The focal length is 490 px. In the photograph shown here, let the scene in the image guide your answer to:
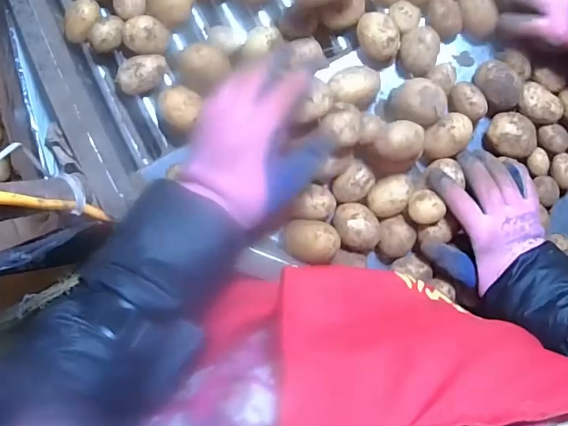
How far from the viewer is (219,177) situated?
1.264 ft

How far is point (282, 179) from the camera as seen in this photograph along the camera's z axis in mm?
397

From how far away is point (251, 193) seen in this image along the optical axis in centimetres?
38.5

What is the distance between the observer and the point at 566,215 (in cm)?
53.2

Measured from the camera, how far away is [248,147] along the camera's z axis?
1.251ft

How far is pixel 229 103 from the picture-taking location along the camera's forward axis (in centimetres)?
39.6

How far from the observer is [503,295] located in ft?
1.475
